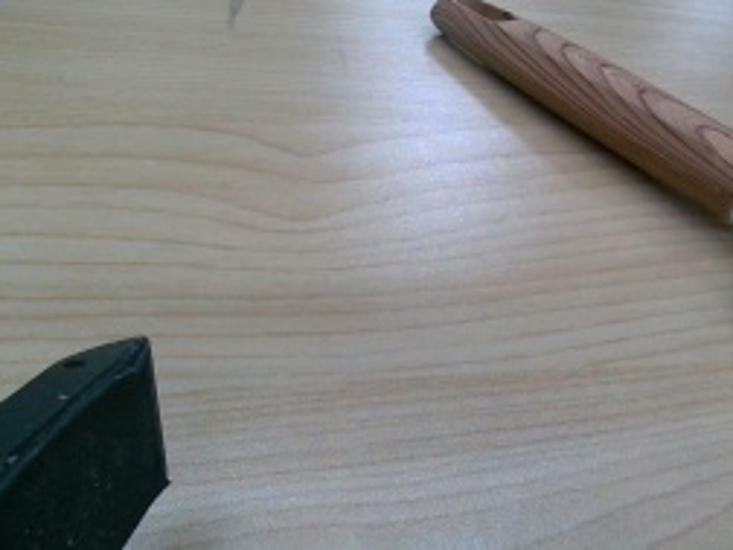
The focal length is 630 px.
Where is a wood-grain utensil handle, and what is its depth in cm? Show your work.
Pixel: (641, 123)
Edge pixels: (585, 131), (622, 72)
Span in pixels = √((622 - 585)² + (131 - 72)²) = 70 px
True span ≈ 1.8 cm
Depth = focal length · true span / span in pixels = 630 · 1.8 / 70 = 16.2 cm
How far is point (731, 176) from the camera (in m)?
0.16
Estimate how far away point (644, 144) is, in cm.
17.0
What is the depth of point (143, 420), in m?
0.08
